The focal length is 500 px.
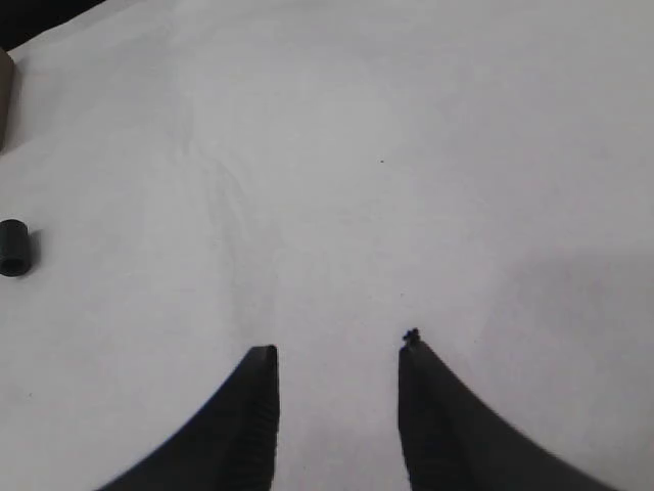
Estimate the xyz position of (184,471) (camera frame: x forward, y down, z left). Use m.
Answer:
(0.071, 0.035, 0.021)

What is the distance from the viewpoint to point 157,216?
305mm

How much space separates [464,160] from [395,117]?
0.182 ft

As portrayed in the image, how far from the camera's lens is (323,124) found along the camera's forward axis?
312 mm

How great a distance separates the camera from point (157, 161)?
13.33 inches

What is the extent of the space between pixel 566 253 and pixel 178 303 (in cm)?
18.7

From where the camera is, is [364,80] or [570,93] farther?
[364,80]

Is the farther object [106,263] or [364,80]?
[364,80]

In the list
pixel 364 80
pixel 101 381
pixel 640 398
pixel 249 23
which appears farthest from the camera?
pixel 249 23

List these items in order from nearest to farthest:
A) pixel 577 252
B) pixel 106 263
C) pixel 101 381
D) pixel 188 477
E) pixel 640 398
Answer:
pixel 188 477 → pixel 640 398 → pixel 577 252 → pixel 101 381 → pixel 106 263

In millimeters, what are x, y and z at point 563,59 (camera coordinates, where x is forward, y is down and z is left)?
(285, -92, -131)

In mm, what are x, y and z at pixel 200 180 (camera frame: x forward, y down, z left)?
(314, -27, 82)

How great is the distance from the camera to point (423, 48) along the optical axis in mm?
328

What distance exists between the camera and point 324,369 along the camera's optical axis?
0.705ft

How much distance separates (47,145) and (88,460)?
262mm

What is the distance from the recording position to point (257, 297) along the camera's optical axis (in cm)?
24.8

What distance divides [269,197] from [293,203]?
17 millimetres

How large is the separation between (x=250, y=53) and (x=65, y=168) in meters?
0.16

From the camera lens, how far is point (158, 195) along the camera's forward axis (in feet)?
1.04

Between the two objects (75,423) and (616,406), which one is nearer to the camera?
(616,406)

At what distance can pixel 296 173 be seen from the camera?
11.52 inches

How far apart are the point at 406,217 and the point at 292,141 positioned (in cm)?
9.8

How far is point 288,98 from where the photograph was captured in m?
0.34
